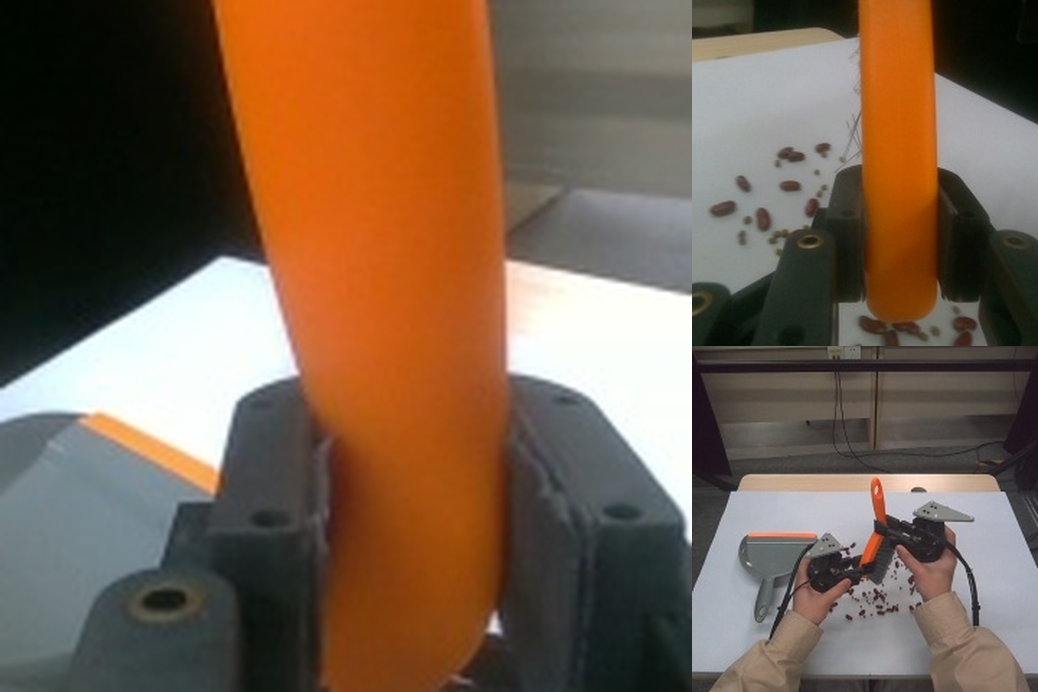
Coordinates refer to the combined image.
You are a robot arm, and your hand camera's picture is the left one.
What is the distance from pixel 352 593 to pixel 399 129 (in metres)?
0.045

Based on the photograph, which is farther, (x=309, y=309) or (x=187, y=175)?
(x=187, y=175)

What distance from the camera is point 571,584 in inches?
3.01

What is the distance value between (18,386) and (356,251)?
465 millimetres

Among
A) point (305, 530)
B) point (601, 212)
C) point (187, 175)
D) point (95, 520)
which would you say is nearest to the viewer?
point (305, 530)

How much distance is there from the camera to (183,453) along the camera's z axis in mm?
415

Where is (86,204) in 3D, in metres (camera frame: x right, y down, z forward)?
(-0.280, -0.152, 0.991)

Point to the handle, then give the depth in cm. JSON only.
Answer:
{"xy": [373, 212], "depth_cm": 8.5}

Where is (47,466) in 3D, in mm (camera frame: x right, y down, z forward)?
(-140, 57, 425)

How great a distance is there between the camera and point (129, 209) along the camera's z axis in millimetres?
1030

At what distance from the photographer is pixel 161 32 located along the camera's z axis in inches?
40.03

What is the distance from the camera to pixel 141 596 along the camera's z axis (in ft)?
0.227

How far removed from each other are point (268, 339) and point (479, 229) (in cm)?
41.7

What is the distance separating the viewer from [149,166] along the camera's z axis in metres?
1.042

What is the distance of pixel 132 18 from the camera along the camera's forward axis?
987 mm

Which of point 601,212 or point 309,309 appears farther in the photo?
point 601,212

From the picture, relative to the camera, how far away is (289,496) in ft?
0.259

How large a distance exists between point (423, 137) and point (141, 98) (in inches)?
39.05
